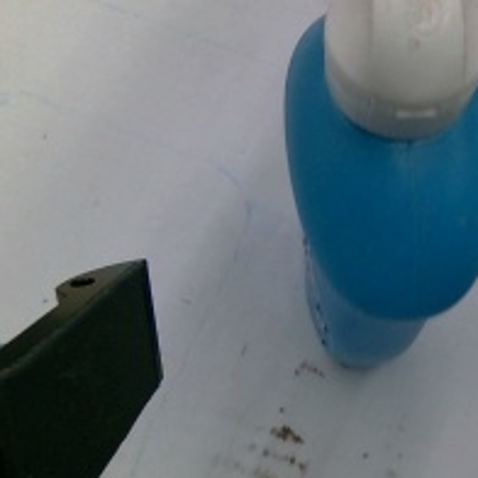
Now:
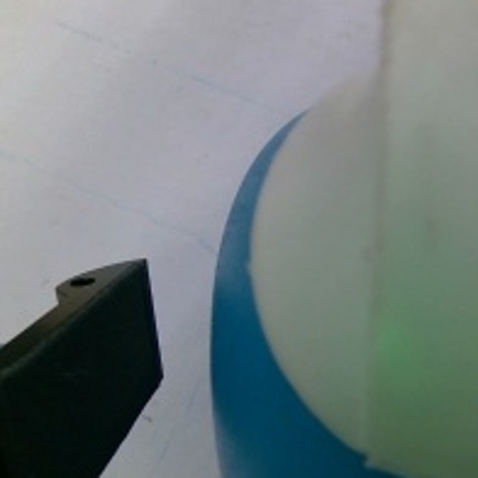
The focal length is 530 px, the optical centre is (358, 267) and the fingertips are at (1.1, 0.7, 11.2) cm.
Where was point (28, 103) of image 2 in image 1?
[68, 63]
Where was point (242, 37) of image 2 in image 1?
[242, 7]
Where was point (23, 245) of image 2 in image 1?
[75, 176]
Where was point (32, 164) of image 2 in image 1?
[77, 112]
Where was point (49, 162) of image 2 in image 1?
[91, 110]
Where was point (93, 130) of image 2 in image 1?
[125, 84]
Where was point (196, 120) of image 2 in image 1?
[209, 74]
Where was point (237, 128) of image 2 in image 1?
[243, 79]
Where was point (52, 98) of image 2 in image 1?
[88, 59]
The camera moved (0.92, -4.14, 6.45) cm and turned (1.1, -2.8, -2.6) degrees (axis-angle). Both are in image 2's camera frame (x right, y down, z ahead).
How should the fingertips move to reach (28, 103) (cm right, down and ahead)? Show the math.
Match in image 1: (68, 63)
Lens distortion: small
With the camera's turn undone = (68, 63) rotated by (-1.1, 2.8, 2.6) degrees = (112, 67)
Disparity in x = 112 - 28 = 84 px
Pixels from centre = 112 - 358 = -246 px
Depth = (focal length * move right - pixels from centre * move ahead) / disparity = (530 * 0.92 - (-246) * 6.45) / 84 = (487.6 - (-1586.7)) / 84 = 2074.3 / 84 = 24.7 cm
Right of the camera ≈ -15.5 cm
Down from the camera ≈ -7.7 cm
Offset = (right, down, depth) - fingertips = (-15.5, -7.7, 24.7) - (1.1, 0.7, 11.2) = (-16.6, -8.4, 13.5) cm
Would the fingertips close on that exact spot? no
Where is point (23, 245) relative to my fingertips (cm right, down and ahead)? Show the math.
Match in image 1: (75, 176)
Lens distortion: small
With the camera's turn undone = (75, 176) rotated by (-1.1, 2.8, 2.6) degrees = (112, 177)
Disparity in x = 112 - 23 = 89 px
Pixels from centre = 112 - 358 = -246 px
Depth = (focal length * move right - pixels from centre * move ahead) / disparity = (530 * 0.92 - (-246) * 6.45) / 89 = (487.6 - (-1586.7)) / 89 = 2074.3 / 89 = 23.3 cm
Right of the camera ≈ -14.9 cm
Down from the camera ≈ -1.0 cm
Offset = (right, down, depth) - fingertips = (-14.9, -1.0, 23.3) - (1.1, 0.7, 11.2) = (-16.0, -1.7, 12.1) cm
Would the fingertips close on that exact spot? no
